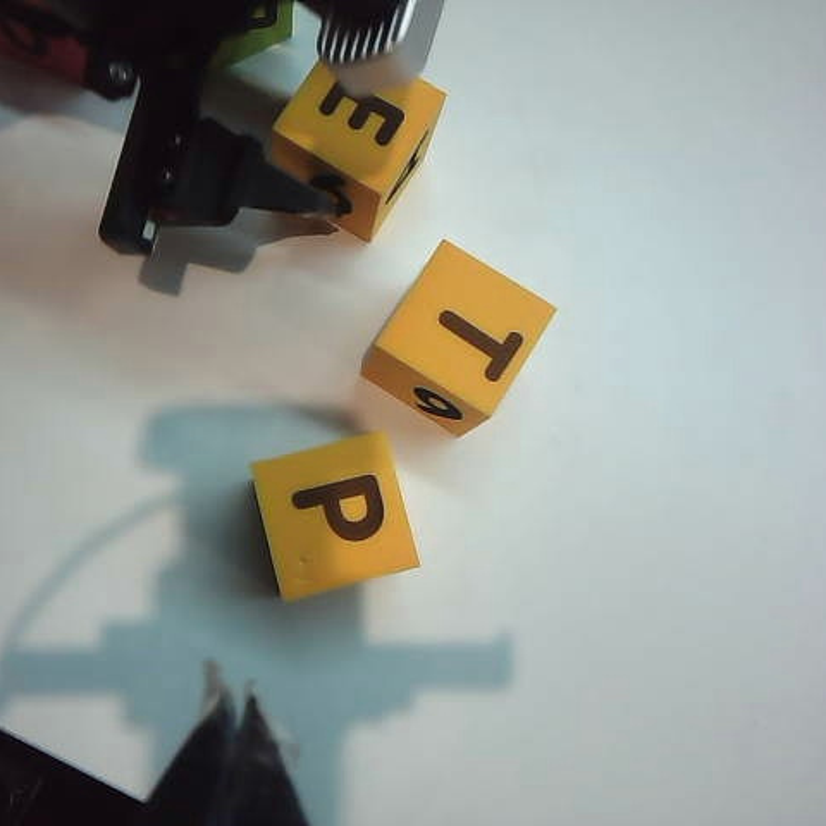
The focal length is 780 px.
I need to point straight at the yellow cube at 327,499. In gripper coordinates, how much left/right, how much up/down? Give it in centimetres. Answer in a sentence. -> The in-plane displacement from the gripper axis to the yellow cube at 327,499 amounts to 1.2 centimetres right and 9.0 centimetres down.
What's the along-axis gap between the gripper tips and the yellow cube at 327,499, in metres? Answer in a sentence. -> The fingertips would come level with the yellow cube at 327,499 after a forward move of 0.157 metres.
